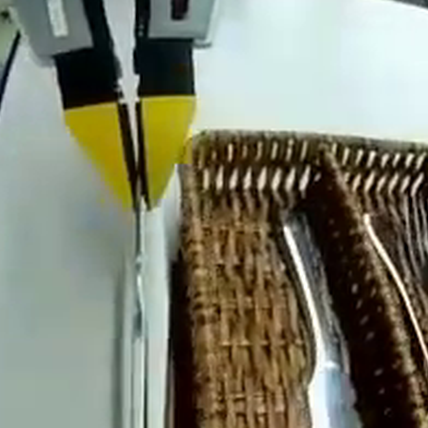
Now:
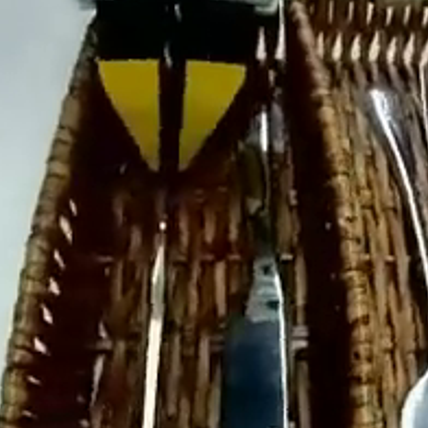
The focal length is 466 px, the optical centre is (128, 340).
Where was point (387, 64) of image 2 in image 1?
[376, 194]
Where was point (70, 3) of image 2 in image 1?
hidden
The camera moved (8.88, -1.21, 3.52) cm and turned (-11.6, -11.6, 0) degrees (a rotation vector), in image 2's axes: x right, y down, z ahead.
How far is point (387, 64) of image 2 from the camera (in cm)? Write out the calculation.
In image 1: (376, 194)
Lens distortion: too large to triangulate
Estimated depth ≈ 16.7 cm
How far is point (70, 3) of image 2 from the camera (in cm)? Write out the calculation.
In image 1: hidden, so can't triangulate
Estimated depth ≈ 26.9 cm
